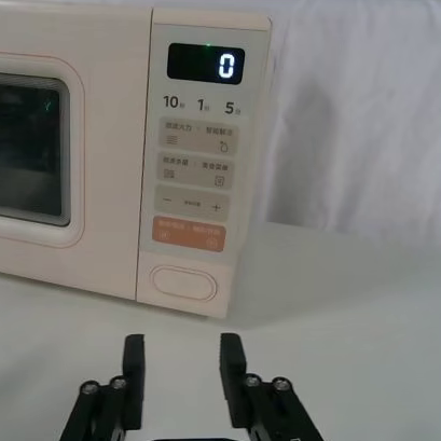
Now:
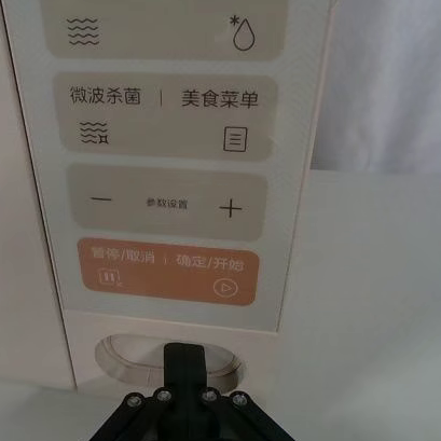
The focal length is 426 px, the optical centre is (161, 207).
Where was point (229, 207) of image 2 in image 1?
[215, 207]
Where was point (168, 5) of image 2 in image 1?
[201, 135]
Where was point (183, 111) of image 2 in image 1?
[202, 169]
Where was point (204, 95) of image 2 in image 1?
[209, 164]
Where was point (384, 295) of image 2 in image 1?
[305, 289]
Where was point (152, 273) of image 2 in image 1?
[182, 234]
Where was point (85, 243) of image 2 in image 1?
[156, 218]
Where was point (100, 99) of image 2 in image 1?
[173, 162]
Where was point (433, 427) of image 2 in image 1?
[311, 340]
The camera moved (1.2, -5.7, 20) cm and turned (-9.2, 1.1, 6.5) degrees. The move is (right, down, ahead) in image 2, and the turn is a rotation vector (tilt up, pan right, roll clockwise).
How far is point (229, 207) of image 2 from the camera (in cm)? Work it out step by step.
In image 1: (215, 207)
Lens distortion: small
Without the rotation = (215, 207) rotated by (9.2, -1.1, -6.5) degrees = (203, 132)
Disparity in y = 132 - 207 = -75 px
Pixels from centre = 132 - 207 = -75 px
Depth = (focal length · move down - pixels from centre · move ahead) / disparity = (426 · (-5.7) - (-75) · 20) / (-75) = (-2428.2 - (-1500)) / (-75) = -928.2 / (-75) = 12.4 cm
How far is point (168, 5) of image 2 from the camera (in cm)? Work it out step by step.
In image 1: (201, 135)
Lens distortion: small
Without the rotation = (201, 135) rotated by (9.2, -1.1, -6.5) degrees = (182, 58)
Disparity in y = 58 - 5 = 53 px
Pixels from centre = 58 - 207 = -149 px
Depth = (focal length · move down - pixels from centre · move ahead) / disparity = (426 · (-5.7) - (-149) · 20) / 53 = (-2428.2 - (-2980)) / 53 = 551.8 / 53 = 10.4 cm
